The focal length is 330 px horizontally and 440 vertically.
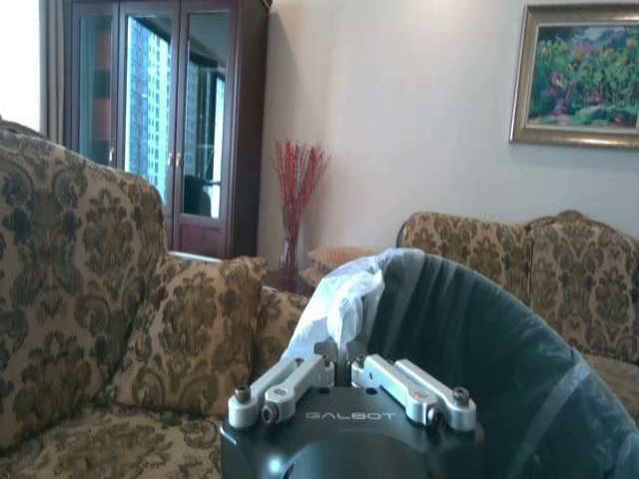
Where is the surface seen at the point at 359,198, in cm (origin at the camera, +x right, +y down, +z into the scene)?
(26.9, -24.2, 246.1)

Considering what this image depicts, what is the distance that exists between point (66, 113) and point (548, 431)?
131.35 inches

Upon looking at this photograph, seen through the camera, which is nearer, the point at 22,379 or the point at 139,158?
the point at 22,379

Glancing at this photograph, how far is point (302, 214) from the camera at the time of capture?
2.416 metres

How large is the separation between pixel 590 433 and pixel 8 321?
42.30 inches

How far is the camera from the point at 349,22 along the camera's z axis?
243.6cm

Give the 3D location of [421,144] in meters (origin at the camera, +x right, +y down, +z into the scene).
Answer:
(0.705, -0.522, 2.346)

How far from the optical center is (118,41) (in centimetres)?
243.3

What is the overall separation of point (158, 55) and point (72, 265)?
1911mm

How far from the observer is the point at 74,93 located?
257.0 cm

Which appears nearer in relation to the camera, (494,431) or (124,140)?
(494,431)

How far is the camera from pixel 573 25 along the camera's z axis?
2071 millimetres

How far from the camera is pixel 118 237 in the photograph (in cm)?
107.2

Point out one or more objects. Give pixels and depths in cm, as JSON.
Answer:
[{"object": "bag", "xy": [339, 295], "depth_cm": 23.7}]

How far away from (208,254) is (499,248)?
1920mm

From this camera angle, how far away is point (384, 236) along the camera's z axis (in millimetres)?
2417

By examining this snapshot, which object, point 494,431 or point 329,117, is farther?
point 329,117

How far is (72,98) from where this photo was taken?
256.9 cm
